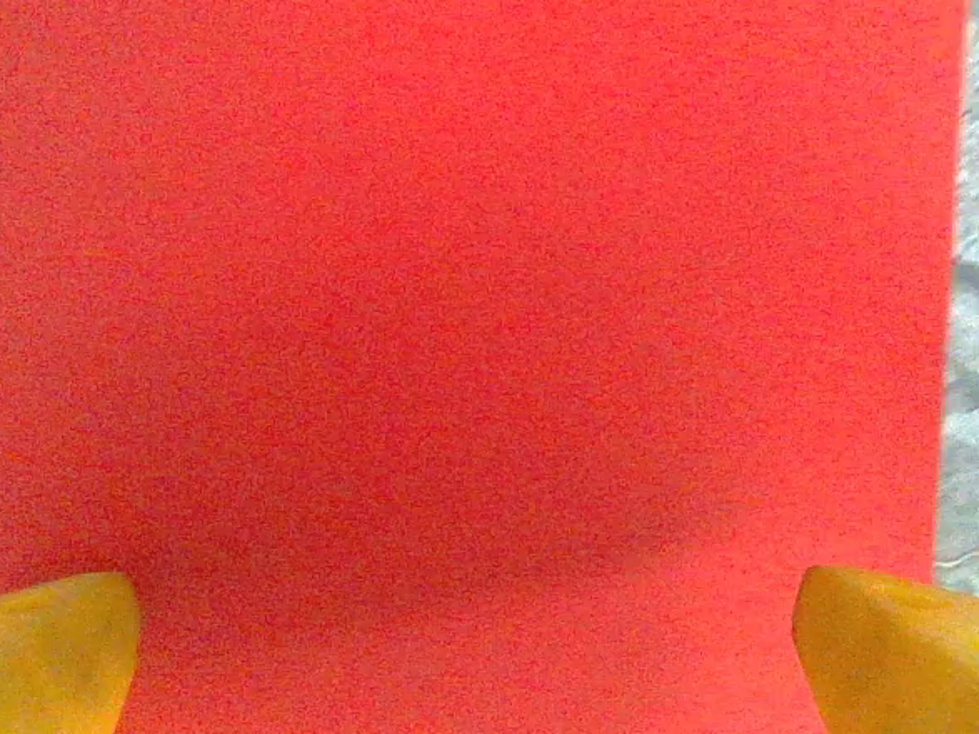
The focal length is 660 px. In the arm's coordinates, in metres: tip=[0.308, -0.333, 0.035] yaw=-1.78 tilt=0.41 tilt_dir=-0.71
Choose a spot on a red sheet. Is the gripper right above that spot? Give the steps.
Red sheet: at (462, 322)
Spot straight below the gripper: (444, 567)
Gap right in the image ≈ 0.003 m
Gap up in the image ≈ 0.040 m
Image right, in the arm's axes = (cos(yaw), sin(yaw)) = (cos(-1.78), sin(-1.78)) = (-0.208, -0.978)
Image up, in the arm's axes = (-sin(yaw), cos(yaw)) = (0.978, -0.208)
Move = gap right × image right + gap up × image up = 0.003 × (-0.208, -0.978) + 0.040 × (0.978, -0.208) = (0.038, -0.011) m
Target = tip + move = (0.308, -0.333) + (0.038, -0.011) = (0.346, -0.344) m
Distance to move = √(0.038² + (-0.011)²) = 0.040 m
Lined up (within 0.02 m)? 0.040 ≥ 0.02, so no
